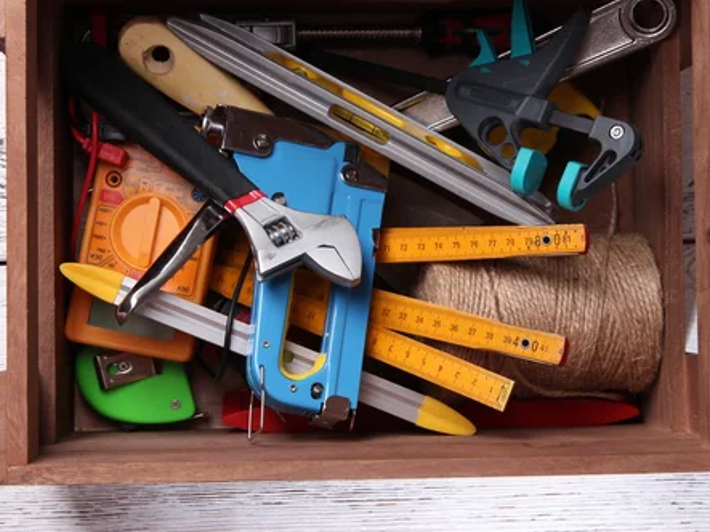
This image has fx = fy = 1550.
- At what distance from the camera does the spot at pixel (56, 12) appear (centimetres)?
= 85.1
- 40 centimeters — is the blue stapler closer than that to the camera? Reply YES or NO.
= NO
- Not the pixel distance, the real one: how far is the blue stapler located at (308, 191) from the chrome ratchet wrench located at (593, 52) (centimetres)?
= 17.5
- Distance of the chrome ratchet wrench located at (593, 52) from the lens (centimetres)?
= 85.7
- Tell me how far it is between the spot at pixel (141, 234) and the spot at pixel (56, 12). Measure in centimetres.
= 13.0
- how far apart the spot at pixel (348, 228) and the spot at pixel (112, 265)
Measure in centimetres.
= 13.5
